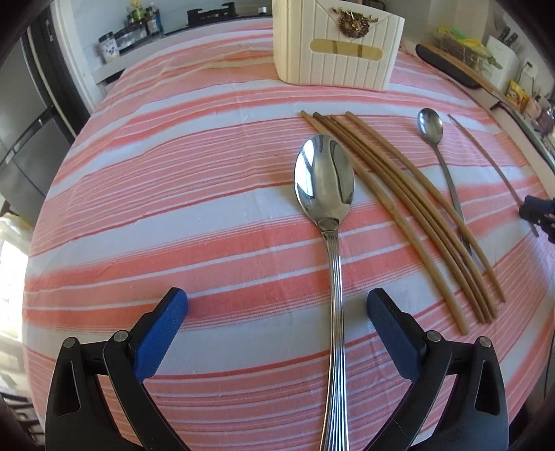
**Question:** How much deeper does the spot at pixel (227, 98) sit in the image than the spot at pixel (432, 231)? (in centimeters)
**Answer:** The spot at pixel (227, 98) sits 8.4 centimeters further back.

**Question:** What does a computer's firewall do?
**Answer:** Blocks unwanted network traffic

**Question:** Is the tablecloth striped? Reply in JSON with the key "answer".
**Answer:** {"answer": "yes"}

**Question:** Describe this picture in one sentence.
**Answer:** Black gripper fingers reach over a table with a red-and-white striped cloth, where metal spoons and thin brown sticks lie in front of a white container.

